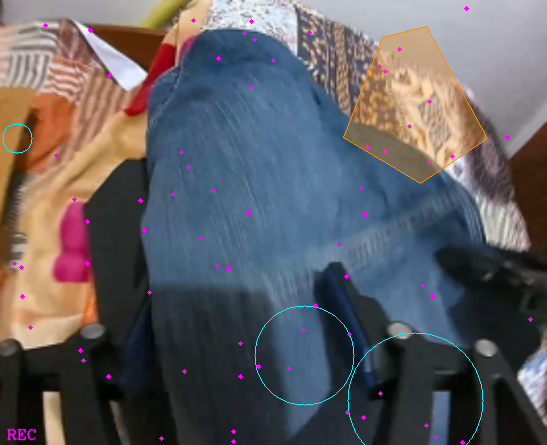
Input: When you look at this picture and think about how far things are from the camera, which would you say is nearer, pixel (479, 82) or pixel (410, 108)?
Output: pixel (410, 108)
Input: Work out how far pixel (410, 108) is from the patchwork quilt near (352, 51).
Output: 0.119 metres
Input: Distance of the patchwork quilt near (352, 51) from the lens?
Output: 0.403 metres
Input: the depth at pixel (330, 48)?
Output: 0.363 metres
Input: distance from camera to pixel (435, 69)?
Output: 1.274 metres
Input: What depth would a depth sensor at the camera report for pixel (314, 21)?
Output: 0.364 metres
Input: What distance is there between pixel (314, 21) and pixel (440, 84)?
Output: 0.265 metres
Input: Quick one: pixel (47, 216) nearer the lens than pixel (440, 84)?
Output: yes
